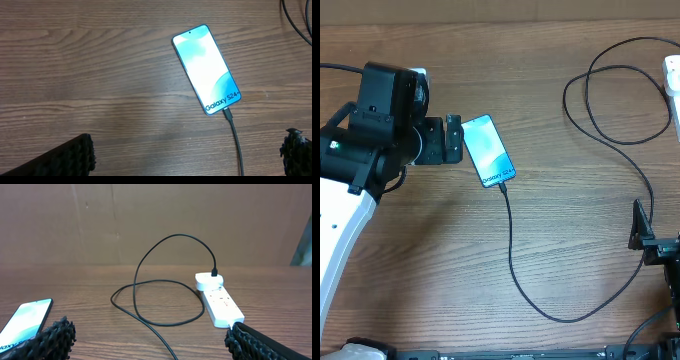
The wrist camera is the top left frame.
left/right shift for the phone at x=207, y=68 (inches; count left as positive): -1.7
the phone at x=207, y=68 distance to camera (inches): 13.5
